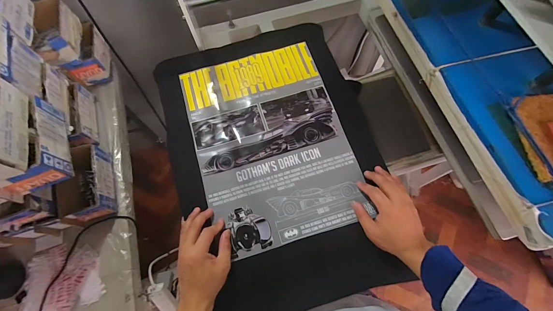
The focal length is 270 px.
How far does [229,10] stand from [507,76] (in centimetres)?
70.4

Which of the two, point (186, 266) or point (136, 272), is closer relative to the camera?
point (186, 266)

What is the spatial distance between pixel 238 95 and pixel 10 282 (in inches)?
30.03

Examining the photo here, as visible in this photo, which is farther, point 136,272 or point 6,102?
point 136,272

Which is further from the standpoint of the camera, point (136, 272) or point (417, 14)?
point (136, 272)

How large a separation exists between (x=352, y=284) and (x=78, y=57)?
32.33 inches

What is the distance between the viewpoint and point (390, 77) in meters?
0.71

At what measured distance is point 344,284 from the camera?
18.39 inches

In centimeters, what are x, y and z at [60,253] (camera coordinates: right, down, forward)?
(-50.5, 23.0, 62.7)

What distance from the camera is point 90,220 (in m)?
0.65

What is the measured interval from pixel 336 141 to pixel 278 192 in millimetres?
160

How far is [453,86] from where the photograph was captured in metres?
0.46

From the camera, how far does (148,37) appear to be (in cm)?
81.3

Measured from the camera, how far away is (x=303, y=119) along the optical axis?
573 millimetres

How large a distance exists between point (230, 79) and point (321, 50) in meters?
0.23

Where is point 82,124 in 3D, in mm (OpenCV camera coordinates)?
(-485, -77, 672)

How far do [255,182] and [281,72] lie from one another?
26.5cm

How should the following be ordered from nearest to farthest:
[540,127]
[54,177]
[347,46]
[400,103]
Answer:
[540,127] < [54,177] < [400,103] < [347,46]

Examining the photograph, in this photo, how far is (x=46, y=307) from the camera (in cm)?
58.5

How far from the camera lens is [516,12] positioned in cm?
42.3

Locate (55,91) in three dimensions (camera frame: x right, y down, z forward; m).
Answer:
(-0.517, -0.149, 0.629)

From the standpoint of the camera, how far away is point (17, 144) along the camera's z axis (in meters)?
0.42

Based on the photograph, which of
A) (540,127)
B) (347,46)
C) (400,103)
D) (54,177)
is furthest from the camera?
(347,46)
